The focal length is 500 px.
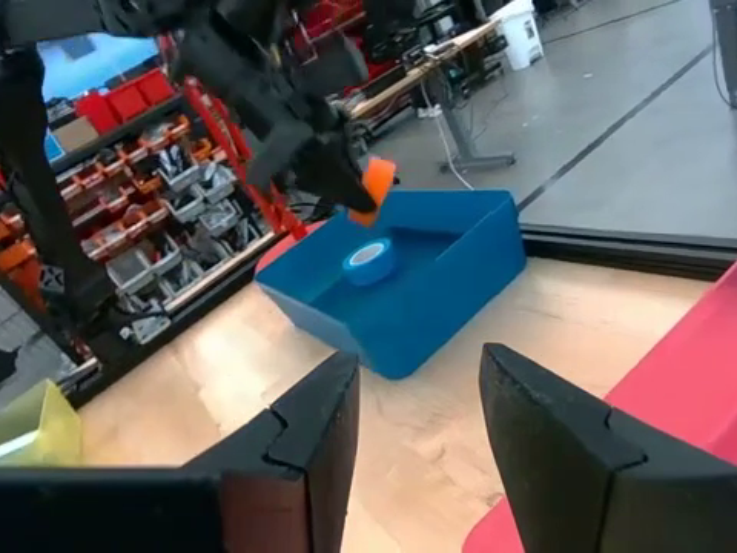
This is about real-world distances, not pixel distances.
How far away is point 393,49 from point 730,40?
2146mm

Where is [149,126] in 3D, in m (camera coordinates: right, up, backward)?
(-1.076, 0.735, -2.418)

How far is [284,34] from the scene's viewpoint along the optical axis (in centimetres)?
38.4

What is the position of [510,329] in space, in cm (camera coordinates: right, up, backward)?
(10.8, -4.0, -37.6)

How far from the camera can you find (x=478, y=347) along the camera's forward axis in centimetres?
37.7

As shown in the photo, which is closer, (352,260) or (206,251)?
(352,260)

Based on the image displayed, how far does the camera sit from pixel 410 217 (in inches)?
22.48

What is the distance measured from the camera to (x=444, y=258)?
38.2 cm

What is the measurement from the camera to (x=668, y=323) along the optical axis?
0.30 metres

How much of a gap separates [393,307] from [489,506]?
5.95 inches

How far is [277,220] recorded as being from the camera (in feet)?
2.33

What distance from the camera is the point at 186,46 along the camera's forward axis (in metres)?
0.39

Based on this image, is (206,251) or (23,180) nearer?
(23,180)

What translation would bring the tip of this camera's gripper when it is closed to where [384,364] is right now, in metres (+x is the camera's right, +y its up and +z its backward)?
(0.002, -0.048, -0.271)

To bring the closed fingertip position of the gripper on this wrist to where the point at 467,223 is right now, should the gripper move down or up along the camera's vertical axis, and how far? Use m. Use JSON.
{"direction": "up", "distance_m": 0.072}

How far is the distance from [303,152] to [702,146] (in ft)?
9.22

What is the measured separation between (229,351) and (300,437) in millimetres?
564

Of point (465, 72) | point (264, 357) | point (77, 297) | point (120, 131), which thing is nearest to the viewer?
point (264, 357)

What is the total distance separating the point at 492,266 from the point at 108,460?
438 mm

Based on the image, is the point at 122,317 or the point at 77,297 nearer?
the point at 77,297

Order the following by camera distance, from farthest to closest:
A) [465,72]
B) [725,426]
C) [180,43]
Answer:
[465,72]
[180,43]
[725,426]

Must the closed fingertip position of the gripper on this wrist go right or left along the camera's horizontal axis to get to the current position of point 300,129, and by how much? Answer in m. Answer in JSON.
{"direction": "left", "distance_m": 0.059}

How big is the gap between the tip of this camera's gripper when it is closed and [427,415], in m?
0.24

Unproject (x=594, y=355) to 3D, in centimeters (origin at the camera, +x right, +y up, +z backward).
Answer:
(14.3, -5.0, -31.1)

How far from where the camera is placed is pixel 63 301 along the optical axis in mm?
635

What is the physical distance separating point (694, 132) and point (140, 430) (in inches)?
120.45

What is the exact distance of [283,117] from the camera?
401 mm
